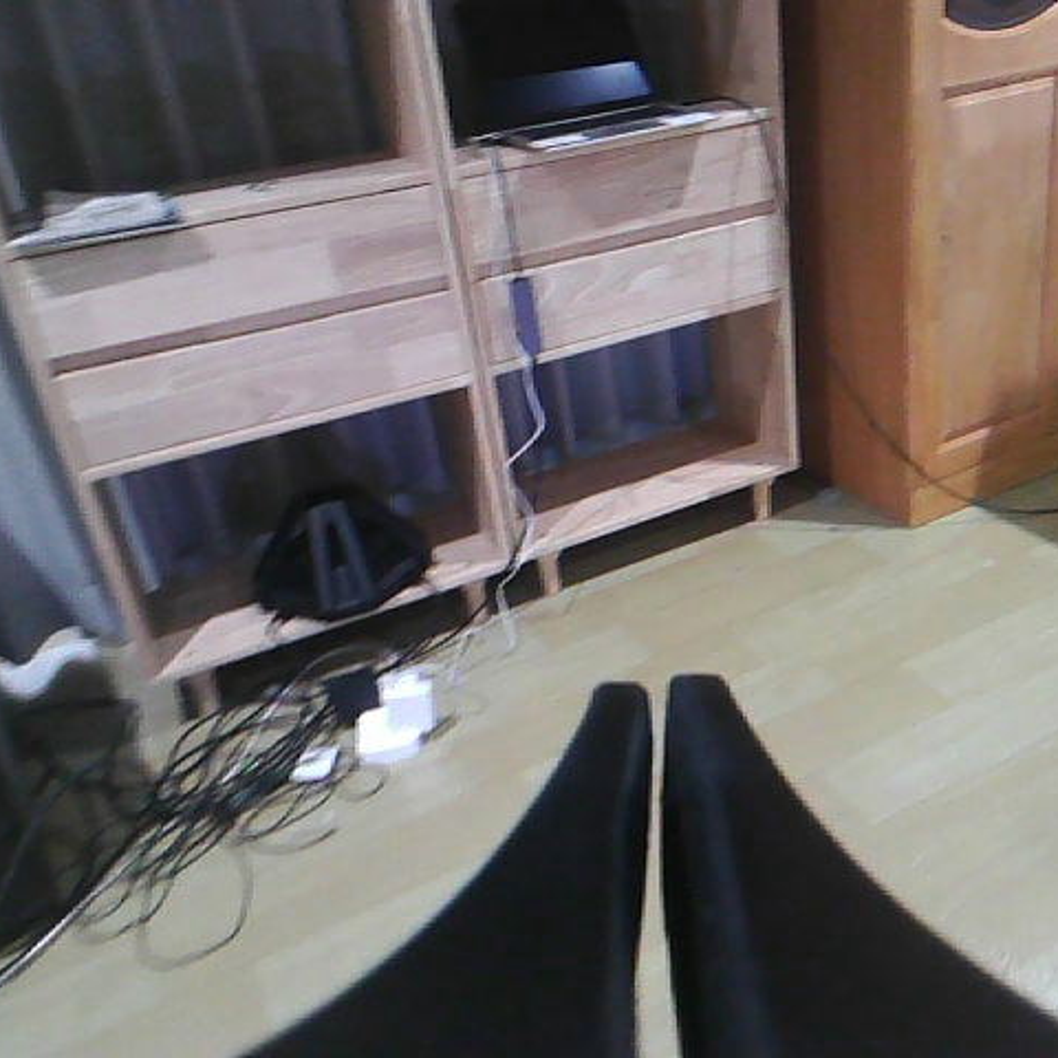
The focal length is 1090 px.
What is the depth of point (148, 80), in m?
1.707
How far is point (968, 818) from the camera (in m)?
1.378
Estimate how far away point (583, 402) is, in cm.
226.2
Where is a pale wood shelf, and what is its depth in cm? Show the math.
Pixel: (245, 274)
Endpoints: (53, 424), (783, 180)
Apparent size = sqrt((783 - 53)**2 + (424 - 180)**2) = 770 px
Real size ~ 116.4 cm
Distance from the camera = focal length * real size / apparent size = 1090 * 116.4 / 770 = 164.8 cm
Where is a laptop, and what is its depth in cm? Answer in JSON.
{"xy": [563, 100], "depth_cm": 181.3}
